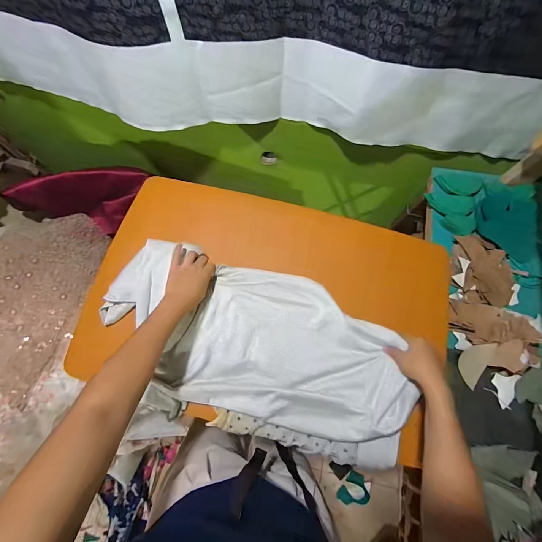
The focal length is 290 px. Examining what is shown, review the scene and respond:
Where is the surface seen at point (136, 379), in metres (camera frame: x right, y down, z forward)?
(-0.172, 0.138, 0.366)

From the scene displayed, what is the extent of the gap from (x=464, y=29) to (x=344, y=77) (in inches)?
9.48

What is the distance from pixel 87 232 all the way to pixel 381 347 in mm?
1001

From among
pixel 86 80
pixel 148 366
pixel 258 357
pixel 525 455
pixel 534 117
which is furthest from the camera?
pixel 86 80

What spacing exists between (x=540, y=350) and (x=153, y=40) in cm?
114.6

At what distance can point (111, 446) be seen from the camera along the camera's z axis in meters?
0.313

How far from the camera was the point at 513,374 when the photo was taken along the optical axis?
0.658 meters

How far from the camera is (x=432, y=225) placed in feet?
2.648

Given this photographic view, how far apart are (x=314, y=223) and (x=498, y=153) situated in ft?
1.847

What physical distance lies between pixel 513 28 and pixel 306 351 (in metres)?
0.722

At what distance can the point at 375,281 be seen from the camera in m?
0.774

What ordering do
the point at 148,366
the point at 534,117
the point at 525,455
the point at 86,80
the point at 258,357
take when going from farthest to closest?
the point at 86,80 → the point at 534,117 → the point at 525,455 → the point at 258,357 → the point at 148,366

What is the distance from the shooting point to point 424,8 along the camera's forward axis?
1.705ft

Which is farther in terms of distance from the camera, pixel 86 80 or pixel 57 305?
pixel 86 80

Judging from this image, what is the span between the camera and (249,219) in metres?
0.818

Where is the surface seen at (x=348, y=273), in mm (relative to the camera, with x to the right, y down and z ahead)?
(221, 7, 819)

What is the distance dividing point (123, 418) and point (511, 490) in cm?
76.9

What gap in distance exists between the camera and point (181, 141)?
44.16 inches

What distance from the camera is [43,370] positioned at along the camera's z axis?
672 millimetres

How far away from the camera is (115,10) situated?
562 millimetres

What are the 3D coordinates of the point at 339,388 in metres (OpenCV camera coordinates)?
(0.130, 0.222, 0.541)

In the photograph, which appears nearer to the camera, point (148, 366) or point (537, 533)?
point (148, 366)

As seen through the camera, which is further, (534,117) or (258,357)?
(534,117)
